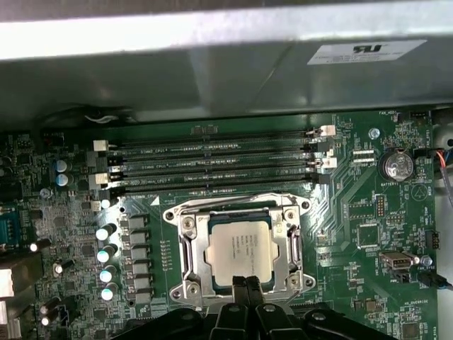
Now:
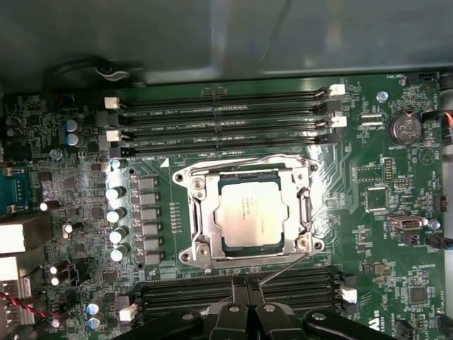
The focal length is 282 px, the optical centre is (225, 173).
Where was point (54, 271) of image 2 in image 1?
[44, 311]
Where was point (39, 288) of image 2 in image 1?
[30, 326]
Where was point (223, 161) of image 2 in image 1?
[214, 199]
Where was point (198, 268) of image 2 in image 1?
[189, 305]
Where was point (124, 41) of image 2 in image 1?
[110, 95]
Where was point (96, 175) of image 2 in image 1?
[87, 213]
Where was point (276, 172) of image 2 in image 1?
[267, 211]
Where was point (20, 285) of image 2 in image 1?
[9, 326]
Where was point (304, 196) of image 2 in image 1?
[294, 235]
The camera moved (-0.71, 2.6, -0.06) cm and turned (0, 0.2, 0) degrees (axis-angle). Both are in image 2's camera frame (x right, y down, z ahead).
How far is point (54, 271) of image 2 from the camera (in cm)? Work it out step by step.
Match in image 1: (44, 311)
Lens distortion: small
With the camera's turn undone = (44, 311) rotated by (0, -0.2, 0) degrees = (43, 311)
Disparity in y = 311 − 271 = 40 px
Pixels from centre = 311 − 173 = 138 px
Depth = (focal length × move down − pixels from centre × move ahead) ÷ disparity = (282 × 2.6 − 138 × (-0.06)) ÷ 40 = (733.2 − (-8.28)) ÷ 40 = 741.48 ÷ 40 = 18.5 cm
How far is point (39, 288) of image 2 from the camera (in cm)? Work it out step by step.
Match in image 1: (30, 326)
Lens distortion: small
With the camera's turn undone = (30, 326) rotated by (0, -0.2, 0) degrees = (29, 326)
Disparity in y = 326 − 288 = 38 px
Pixels from centre = 326 − 173 = 153 px
Depth = (focal length × move down − pixels from centre × move ahead) ÷ disparity = (282 × 2.6 − 153 × (-0.06)) ÷ 38 = (733.2 − (-9.18)) ÷ 38 = 742.38 ÷ 38 = 19.5 cm
